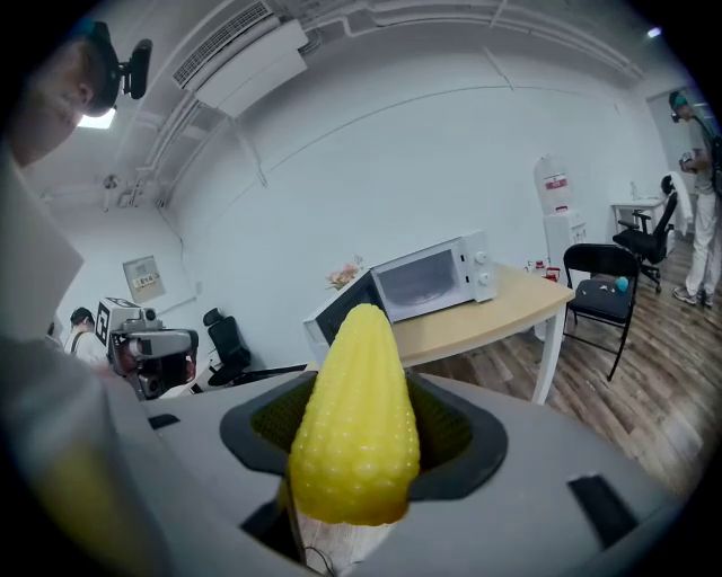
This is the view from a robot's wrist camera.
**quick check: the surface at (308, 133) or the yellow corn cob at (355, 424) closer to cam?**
yellow corn cob at (355, 424)

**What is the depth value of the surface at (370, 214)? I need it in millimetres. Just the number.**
1314

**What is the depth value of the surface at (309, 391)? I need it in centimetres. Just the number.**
9.6

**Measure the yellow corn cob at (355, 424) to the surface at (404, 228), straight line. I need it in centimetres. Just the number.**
138.7

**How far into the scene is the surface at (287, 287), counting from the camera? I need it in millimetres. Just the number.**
1608

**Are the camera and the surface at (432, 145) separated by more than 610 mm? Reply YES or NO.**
YES

